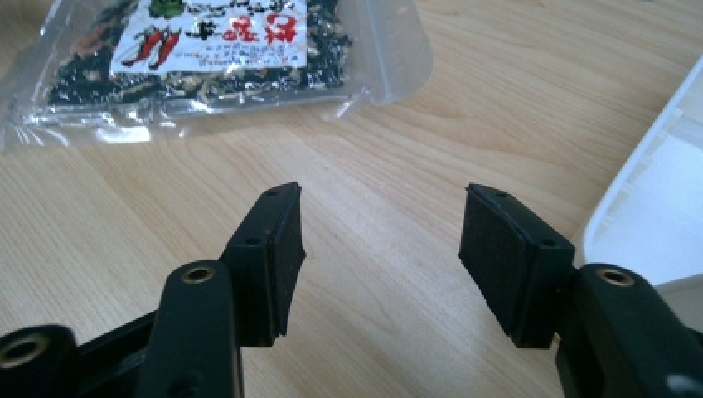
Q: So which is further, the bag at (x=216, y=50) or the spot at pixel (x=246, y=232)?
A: The bag at (x=216, y=50).
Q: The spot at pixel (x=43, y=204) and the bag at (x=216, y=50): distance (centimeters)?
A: 12.6 cm.
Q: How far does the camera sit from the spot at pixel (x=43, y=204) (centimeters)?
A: 17.6 cm.
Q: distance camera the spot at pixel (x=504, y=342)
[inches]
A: 5.7 in.
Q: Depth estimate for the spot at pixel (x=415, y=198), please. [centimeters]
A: 18.4 cm.
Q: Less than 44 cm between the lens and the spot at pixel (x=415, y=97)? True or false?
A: True.
